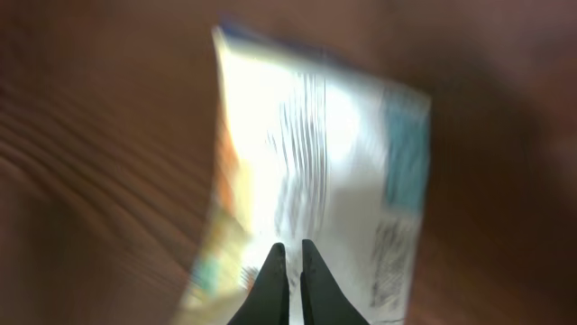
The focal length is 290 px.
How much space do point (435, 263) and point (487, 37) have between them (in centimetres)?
16.7

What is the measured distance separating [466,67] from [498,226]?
0.112m

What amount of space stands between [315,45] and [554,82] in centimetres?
16.7

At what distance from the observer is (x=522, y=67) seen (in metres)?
0.204

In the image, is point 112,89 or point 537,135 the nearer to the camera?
point 537,135

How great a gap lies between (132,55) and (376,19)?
0.201 metres

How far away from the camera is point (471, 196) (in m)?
0.185

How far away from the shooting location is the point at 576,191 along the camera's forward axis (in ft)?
0.591

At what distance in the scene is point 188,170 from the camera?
0.690 feet

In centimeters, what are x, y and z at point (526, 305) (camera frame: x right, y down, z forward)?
(13.9, 8.3, 16.7)

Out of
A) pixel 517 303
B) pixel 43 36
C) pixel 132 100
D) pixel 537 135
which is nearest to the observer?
pixel 517 303

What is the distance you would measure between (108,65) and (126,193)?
113 millimetres

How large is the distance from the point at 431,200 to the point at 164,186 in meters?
0.182

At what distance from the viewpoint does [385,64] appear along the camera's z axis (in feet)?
0.709

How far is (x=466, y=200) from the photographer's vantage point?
0.605 ft

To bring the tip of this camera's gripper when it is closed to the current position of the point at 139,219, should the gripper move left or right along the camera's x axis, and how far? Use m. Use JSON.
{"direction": "left", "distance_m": 0.103}

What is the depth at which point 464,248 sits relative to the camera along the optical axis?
17.8cm

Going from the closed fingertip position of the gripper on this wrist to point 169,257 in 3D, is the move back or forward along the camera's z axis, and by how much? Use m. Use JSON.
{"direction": "forward", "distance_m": 0.101}

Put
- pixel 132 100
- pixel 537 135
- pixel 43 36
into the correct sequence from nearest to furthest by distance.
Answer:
pixel 537 135, pixel 132 100, pixel 43 36

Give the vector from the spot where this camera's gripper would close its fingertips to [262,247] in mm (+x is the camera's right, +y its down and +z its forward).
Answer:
(-14, 18, 86)

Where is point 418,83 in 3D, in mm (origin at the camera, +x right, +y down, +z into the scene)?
(95, -56, 209)

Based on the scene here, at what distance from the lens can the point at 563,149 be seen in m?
0.187

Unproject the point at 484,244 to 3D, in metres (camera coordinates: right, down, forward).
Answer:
(0.122, 0.051, 0.177)

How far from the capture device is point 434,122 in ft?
0.654

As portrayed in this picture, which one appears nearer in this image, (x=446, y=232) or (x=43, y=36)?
(x=446, y=232)

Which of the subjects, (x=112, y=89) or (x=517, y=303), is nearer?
(x=517, y=303)

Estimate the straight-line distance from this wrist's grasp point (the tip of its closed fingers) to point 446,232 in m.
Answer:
0.133
